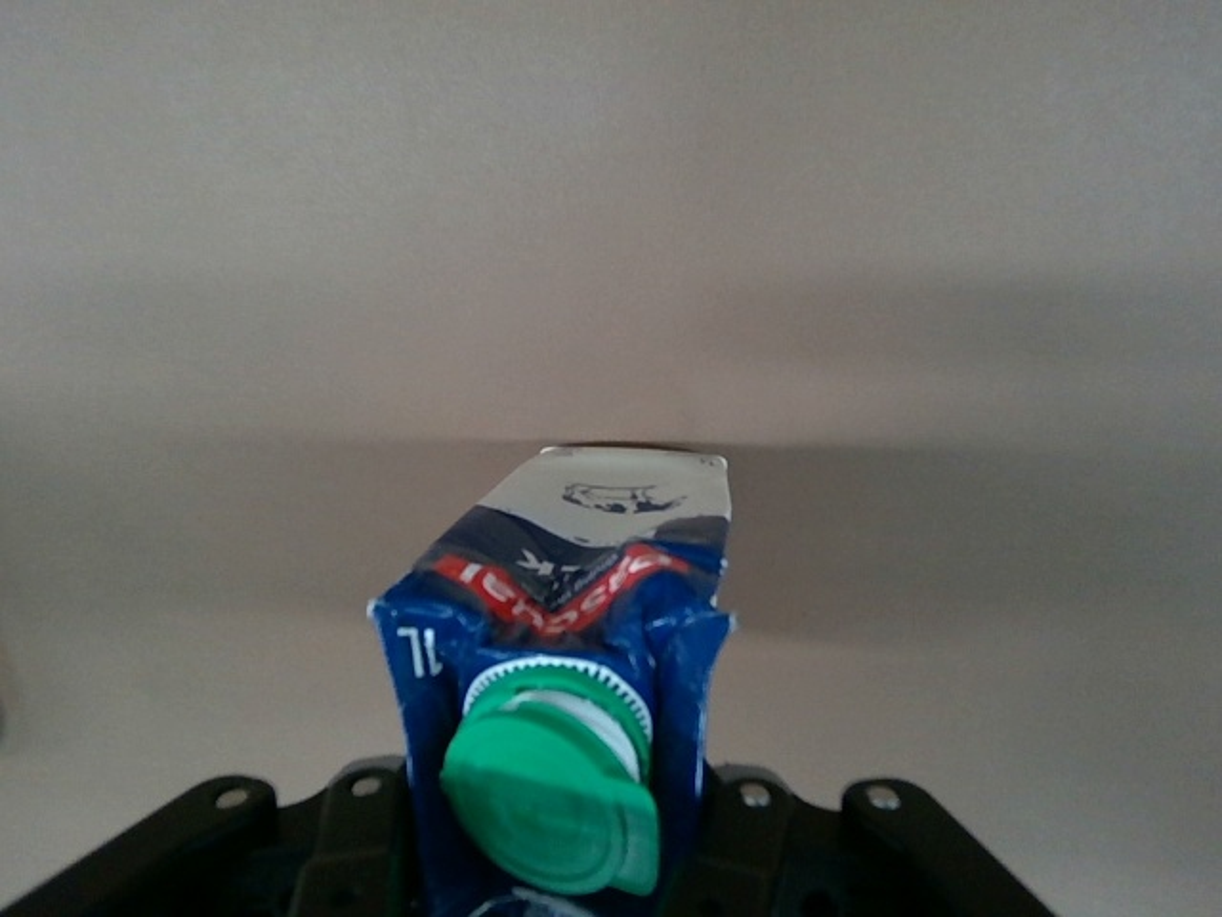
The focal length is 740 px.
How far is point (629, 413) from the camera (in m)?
0.295
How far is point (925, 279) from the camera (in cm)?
26.7
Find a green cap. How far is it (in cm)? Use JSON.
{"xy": [545, 772], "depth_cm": 10.7}
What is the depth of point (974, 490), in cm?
29.1
